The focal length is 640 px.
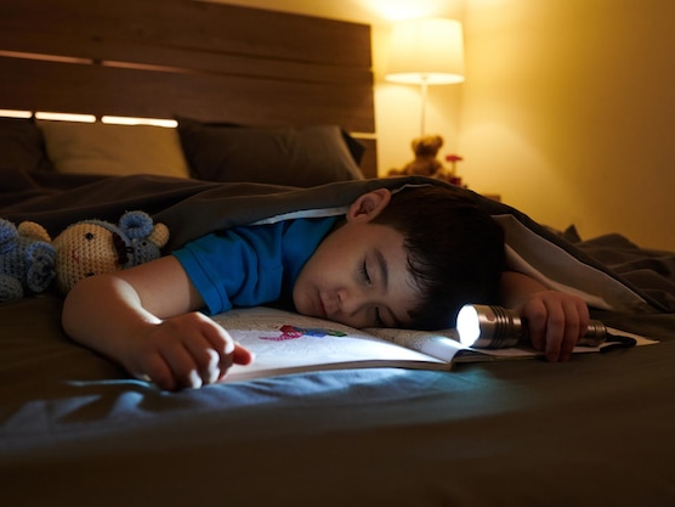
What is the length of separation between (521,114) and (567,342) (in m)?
2.39

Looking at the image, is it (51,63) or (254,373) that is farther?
(51,63)

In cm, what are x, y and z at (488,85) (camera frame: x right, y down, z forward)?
(76, -84, 318)

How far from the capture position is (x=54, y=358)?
61 cm

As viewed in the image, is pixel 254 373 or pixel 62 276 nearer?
pixel 254 373

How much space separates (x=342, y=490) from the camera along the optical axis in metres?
0.38

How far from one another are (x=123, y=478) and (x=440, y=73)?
2604 millimetres

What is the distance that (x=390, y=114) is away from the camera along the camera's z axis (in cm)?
317

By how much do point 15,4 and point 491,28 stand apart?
2.09m

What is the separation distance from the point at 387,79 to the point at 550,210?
97 cm

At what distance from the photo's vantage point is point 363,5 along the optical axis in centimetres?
299

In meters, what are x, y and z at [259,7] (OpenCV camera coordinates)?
(-0.33, -1.04, 2.70)

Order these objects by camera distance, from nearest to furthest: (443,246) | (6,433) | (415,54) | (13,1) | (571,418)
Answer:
(6,433), (571,418), (443,246), (13,1), (415,54)

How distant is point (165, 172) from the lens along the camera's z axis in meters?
2.04

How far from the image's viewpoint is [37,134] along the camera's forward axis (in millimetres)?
2030

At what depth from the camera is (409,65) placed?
2.75 meters

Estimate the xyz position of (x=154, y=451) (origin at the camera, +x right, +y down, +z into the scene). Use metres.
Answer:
(-0.12, 0.12, 0.40)

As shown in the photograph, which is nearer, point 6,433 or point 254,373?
point 6,433

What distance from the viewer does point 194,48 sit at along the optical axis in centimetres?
255

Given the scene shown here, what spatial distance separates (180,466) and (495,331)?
44 cm

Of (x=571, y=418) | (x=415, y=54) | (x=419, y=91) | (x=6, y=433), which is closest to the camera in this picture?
(x=6, y=433)

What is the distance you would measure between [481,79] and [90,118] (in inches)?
74.5

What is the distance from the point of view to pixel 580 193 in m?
2.62
